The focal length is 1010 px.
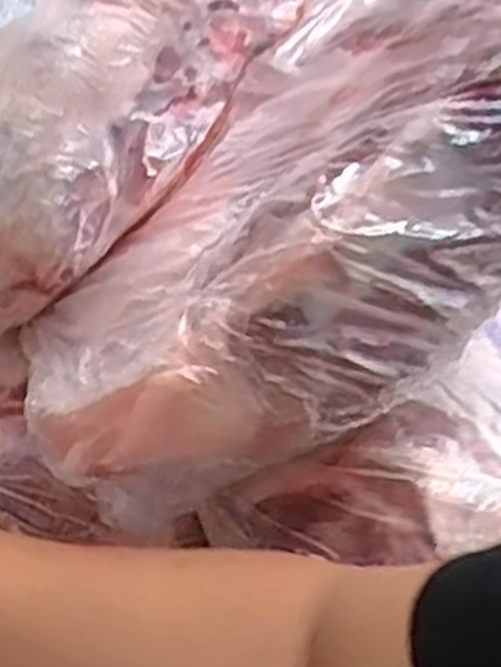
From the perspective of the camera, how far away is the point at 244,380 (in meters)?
0.449

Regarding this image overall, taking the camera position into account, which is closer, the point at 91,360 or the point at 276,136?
the point at 91,360

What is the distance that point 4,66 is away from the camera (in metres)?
0.486

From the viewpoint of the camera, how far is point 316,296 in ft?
1.475

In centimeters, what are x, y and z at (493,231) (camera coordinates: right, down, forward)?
(10.6, -4.3, 48.0)

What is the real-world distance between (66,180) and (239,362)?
0.127m

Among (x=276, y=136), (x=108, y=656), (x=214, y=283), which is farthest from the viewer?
(x=276, y=136)

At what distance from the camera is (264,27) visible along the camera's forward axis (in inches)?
22.69

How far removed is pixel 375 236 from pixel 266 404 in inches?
3.34

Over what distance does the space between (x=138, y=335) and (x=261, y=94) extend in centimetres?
16.2

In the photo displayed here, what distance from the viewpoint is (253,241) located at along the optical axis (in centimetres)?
45.9

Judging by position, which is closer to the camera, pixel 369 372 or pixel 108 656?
pixel 108 656

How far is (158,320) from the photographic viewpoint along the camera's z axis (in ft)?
1.532

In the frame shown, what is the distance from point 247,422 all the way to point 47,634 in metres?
0.132

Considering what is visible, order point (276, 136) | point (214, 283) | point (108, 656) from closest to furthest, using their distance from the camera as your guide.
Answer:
point (108, 656) < point (214, 283) < point (276, 136)

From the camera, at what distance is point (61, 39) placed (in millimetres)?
490

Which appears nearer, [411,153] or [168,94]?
[411,153]

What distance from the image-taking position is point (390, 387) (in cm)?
48.9

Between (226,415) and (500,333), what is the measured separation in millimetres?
219

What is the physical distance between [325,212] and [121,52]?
0.134m

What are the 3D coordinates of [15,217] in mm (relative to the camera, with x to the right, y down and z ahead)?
(-111, -54, 483)

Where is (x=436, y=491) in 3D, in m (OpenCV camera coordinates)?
(0.095, 0.082, 0.527)

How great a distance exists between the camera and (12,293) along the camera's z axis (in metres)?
0.508
